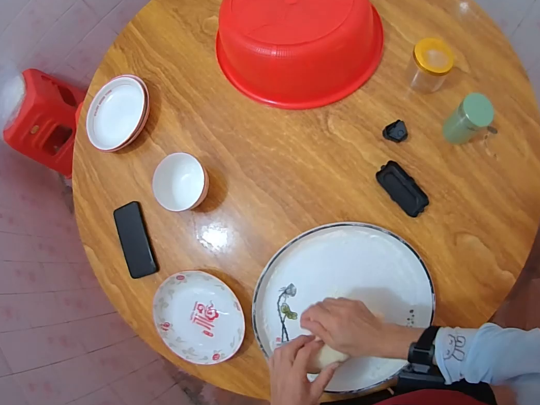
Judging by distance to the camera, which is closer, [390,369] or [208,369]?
[390,369]

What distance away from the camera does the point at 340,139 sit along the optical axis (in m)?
0.618

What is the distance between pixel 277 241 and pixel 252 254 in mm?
56

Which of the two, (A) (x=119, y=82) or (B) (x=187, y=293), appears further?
(A) (x=119, y=82)

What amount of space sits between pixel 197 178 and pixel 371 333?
402mm

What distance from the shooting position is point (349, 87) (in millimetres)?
620

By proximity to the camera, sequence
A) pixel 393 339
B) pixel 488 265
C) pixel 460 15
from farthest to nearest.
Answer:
pixel 460 15
pixel 488 265
pixel 393 339

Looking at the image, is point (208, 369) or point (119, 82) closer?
point (208, 369)

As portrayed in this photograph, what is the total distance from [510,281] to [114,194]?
36.44 inches

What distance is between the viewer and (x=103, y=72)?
0.776 meters

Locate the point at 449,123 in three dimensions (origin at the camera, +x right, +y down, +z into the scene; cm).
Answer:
(34.7, -14.5, 53.3)

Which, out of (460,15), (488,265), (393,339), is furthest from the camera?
(460,15)

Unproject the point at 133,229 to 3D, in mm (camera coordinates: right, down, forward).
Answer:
(-310, 67, 682)

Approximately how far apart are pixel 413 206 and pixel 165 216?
508mm

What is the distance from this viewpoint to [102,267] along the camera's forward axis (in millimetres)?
706

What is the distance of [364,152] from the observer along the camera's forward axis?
0.608m

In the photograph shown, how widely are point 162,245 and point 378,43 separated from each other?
2.140ft

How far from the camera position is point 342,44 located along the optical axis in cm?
53.4

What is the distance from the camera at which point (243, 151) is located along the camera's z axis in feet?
2.144

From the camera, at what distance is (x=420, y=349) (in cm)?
36.1

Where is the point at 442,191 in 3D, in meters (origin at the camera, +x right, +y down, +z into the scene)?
(0.345, -0.014, 0.576)

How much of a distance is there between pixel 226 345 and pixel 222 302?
3.62 inches

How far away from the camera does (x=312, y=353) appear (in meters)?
0.434
